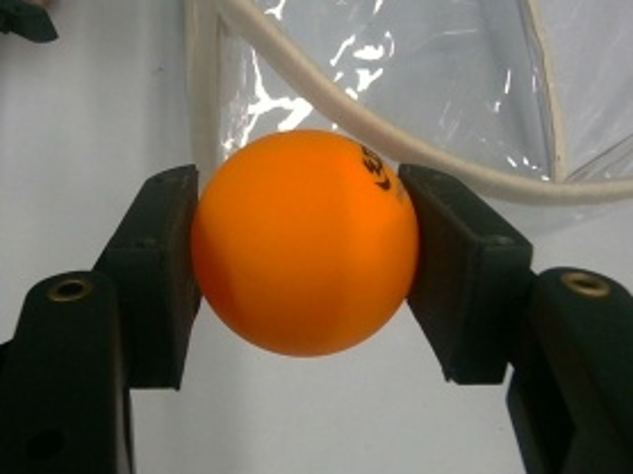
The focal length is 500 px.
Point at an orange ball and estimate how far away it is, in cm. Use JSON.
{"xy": [306, 226], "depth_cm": 8.2}
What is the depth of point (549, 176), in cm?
31.8
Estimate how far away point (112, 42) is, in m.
0.35
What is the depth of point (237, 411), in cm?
29.5
